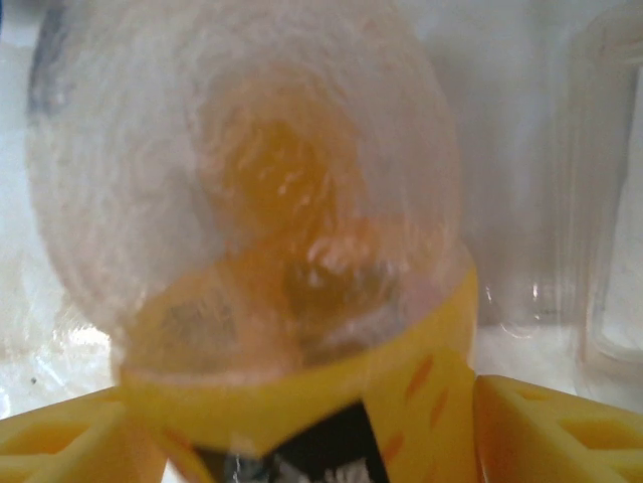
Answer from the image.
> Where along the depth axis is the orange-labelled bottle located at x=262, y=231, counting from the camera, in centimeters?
around 9.1cm
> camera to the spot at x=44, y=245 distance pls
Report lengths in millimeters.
around 104mm
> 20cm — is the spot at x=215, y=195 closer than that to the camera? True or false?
true
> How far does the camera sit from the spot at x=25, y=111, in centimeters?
around 9.3cm
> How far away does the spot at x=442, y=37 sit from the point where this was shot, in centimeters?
around 8.8cm
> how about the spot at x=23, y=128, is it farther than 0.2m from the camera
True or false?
false
